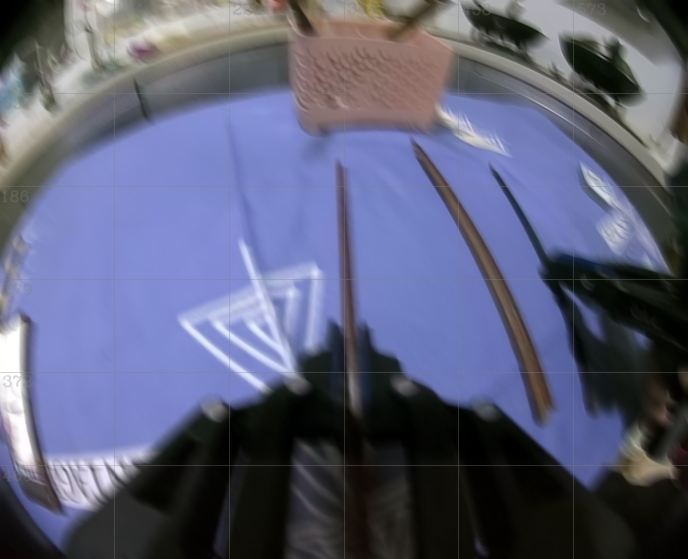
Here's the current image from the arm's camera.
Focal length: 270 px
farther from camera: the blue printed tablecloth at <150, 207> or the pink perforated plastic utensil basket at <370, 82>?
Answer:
pink perforated plastic utensil basket
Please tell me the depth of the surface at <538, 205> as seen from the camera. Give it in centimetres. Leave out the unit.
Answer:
21.1
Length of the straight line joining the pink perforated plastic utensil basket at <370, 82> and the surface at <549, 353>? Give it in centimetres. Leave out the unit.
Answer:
26.7
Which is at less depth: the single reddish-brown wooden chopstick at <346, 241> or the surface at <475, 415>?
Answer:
surface at <475, 415>
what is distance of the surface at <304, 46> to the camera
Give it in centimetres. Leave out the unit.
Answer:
16.1
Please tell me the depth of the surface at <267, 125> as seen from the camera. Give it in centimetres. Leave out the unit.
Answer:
24.1
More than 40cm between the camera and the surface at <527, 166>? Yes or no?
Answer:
No.
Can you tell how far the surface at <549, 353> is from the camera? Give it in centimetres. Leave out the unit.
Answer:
12.9
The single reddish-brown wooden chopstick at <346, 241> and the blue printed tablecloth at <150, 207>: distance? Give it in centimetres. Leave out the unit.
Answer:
16.2
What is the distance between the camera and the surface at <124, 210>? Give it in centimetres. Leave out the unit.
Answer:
16.3
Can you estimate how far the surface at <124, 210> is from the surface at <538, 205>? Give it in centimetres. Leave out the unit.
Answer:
38.7
